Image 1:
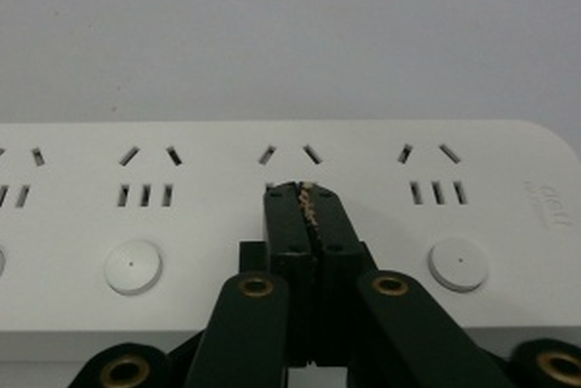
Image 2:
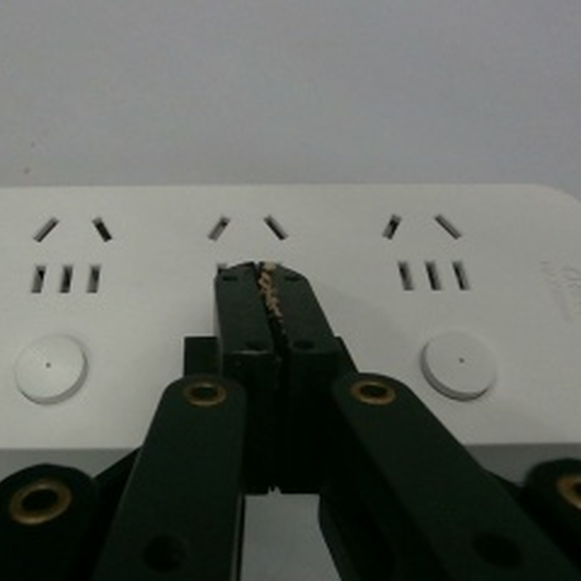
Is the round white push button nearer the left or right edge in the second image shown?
right
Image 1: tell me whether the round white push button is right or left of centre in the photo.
right
